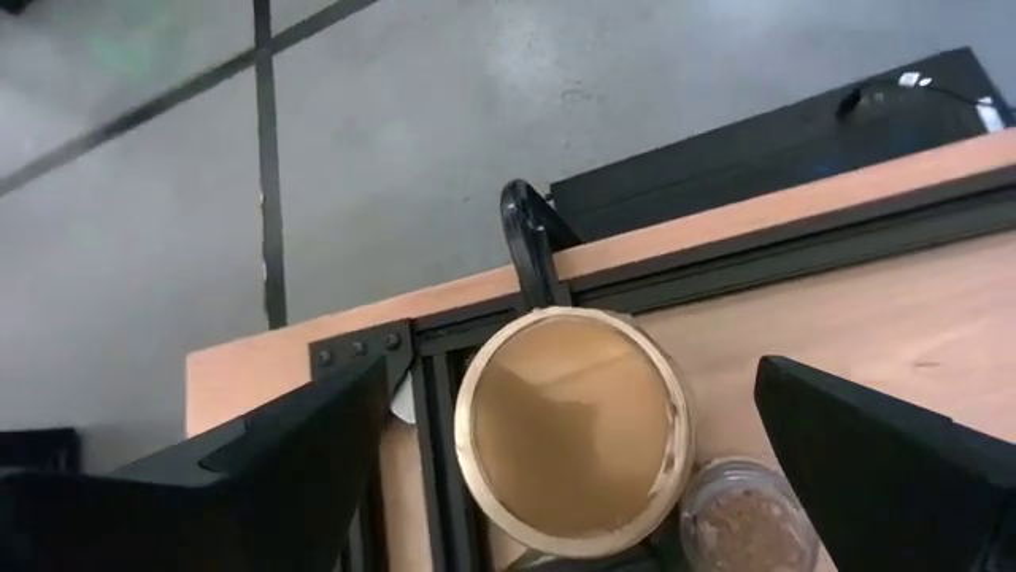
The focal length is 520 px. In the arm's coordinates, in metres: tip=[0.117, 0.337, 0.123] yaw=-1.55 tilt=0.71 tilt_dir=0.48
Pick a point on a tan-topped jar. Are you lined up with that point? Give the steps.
Tan-topped jar: at (573, 429)
Spot straight below the gripper: (586, 389)
Offset right in the image ≈ -0.003 m
Offset up in the image ≈ -0.010 m
Image right, in the arm's axes = (cos(yaw), sin(yaw)) = (cos(-1.55), sin(-1.55)) = (0.021, -1.000)
Image up, in the arm's axes = (-sin(yaw), cos(yaw)) = (1.000, 0.021)
Move = offset right × image right + offset up × image up = -0.003 × (0.021, -1.000) + (-0.010) × (1.000, 0.021) = (-0.010, 0.003) m
Goal = tip + move = (0.117, 0.337) + (-0.010, 0.003) = (0.107, 0.340) m
Length of the move = √((-0.010)² + 0.003²) = 0.010 m
Lined up (within 0.02 m)? 0.010 < 0.02, so yes
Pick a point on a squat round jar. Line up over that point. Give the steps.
Squat round jar: at (750, 514)
Spot straight below the gripper: (586, 389)
Offset right in the image ≈ 0.037 m
Offset up in the image ≈ -0.035 m
Image right, in the arm's axes = (cos(yaw), sin(yaw)) = (cos(-1.55), sin(-1.55)) = (0.021, -1.000)
Image up, in the arm's axes = (-sin(yaw), cos(yaw)) = (1.000, 0.021)
Move = offset right × image right + offset up × image up = 0.037 × (0.021, -1.000) + (-0.035) × (1.000, 0.021) = (-0.034, -0.038) m
Goal = tip + move = (0.117, 0.337) + (-0.034, -0.038) = (0.083, 0.299) m
Length of the move = √((-0.034)² + (-0.038)²) = 0.051 m
Lined up before the move (within 0.02 m)? 0.051 ≥ 0.02, so no
